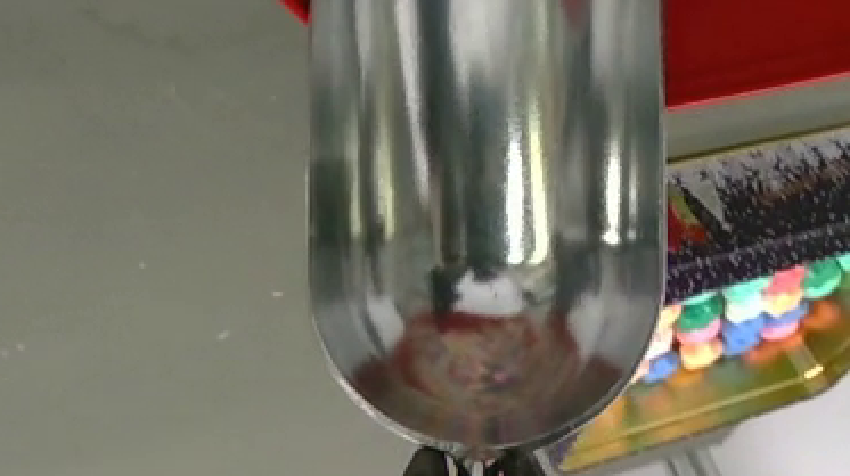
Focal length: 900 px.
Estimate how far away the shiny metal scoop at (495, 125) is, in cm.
12.2
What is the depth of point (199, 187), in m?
0.255
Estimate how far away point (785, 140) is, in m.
0.347
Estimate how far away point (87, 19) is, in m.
0.196
